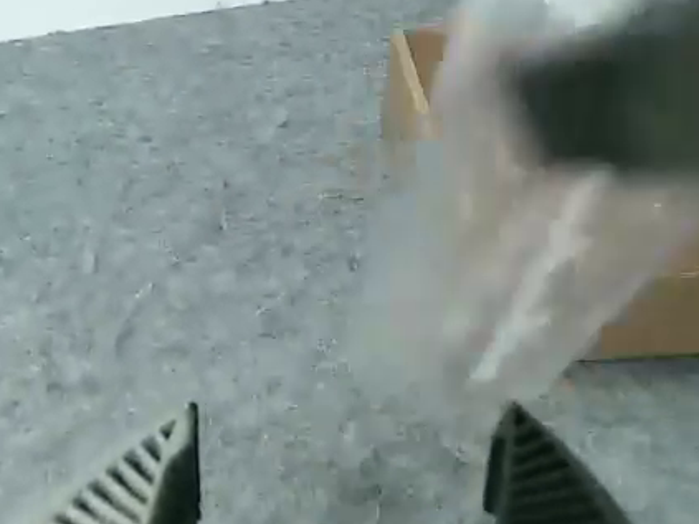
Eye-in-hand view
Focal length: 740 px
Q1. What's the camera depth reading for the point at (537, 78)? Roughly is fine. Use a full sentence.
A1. The range from the camera to the point at (537, 78) is 9 centimeters.

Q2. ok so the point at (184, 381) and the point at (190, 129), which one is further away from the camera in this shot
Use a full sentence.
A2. Measured from the camera, the farther of the point at (184, 381) and the point at (190, 129) is the point at (190, 129).

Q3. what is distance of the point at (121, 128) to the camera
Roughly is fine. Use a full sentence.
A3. In this image, the depth of the point at (121, 128) is roughly 39 centimeters.

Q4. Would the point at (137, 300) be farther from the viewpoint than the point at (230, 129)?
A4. no

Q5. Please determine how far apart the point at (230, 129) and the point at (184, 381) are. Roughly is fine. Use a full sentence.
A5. distance from the point at (230, 129) to the point at (184, 381) is roughly 17 centimeters

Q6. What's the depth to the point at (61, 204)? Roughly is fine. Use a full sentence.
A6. The z-distance from the camera to the point at (61, 204) is 35 centimeters.

